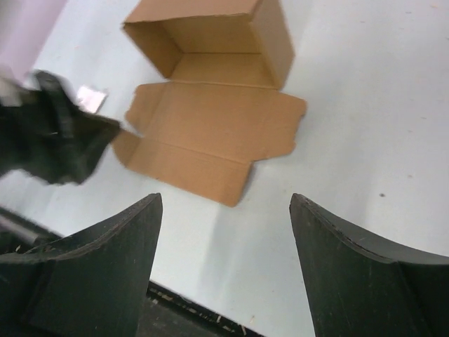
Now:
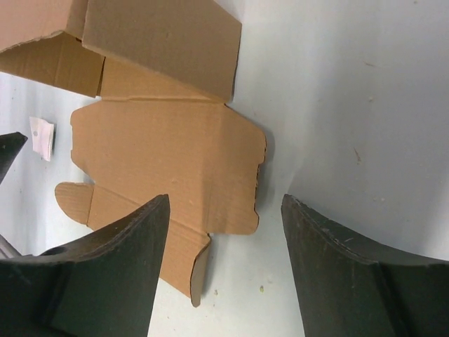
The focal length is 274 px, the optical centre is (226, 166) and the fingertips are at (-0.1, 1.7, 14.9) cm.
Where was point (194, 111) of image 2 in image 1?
[253, 93]
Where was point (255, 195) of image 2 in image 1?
[295, 132]
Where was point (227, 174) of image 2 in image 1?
[274, 124]
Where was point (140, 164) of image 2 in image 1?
[197, 123]
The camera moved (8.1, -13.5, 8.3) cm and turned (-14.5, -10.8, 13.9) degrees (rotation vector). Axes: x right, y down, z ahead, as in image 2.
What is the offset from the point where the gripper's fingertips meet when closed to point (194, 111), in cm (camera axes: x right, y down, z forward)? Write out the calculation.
In image 1: (253, 93)
Lens distortion: small
Without the rotation = (253, 93) rotated by (14.5, 10.8, -13.9) degrees = (282, -4)
Parallax in y = -4 - 111 = -115 px
Pixels from centre = -4 - 166 = -170 px
Depth = (focal length × move down - pixels from centre × move ahead) / parallax = (274 × (-13.5) - (-170) × 8.3) / (-115) = (-3699 - (-1411)) / (-115) = -2288 / (-115) = 19.9 cm
Right of the camera = (x - centre x) × depth / focal length = (194 - 226) × 19.9 / 274 = -2.3 cm
Down from the camera = (y - centre y) × depth / focal length = (111 - 166) × 19.9 / 274 = -4.0 cm
Offset = (right, down, depth) - fingertips = (-2.3, -4.0, 19.9) - (-0.1, 1.7, 14.9) = (-2.2, -5.7, 5.0) cm
If I closed now, would that point be between the fingertips? no
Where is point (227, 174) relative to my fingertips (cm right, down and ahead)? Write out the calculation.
In image 1: (274, 124)
Lens distortion: small
Without the rotation = (274, 124) rotated by (14.5, 10.8, -13.9) degrees = (313, 26)
Parallax in y = 26 - 174 = -148 px
Pixels from centre = 26 - 166 = -140 px
Depth = (focal length × move down - pixels from centre × move ahead) / parallax = (274 × (-13.5) - (-140) × 8.3) / (-148) = (-3699 - (-1162)) / (-148) = -2537 / (-148) = 17.1 cm
Right of the camera = (x - centre x) × depth / focal length = (227 - 226) × 17.1 / 274 = 0.1 cm
Down from the camera = (y - centre y) × depth / focal length = (174 - 166) × 17.1 / 274 = 0.5 cm
Offset = (right, down, depth) - fingertips = (0.1, 0.5, 17.1) - (-0.1, 1.7, 14.9) = (0.2, -1.2, 2.2) cm
If I closed now, would that point be between the fingertips? no
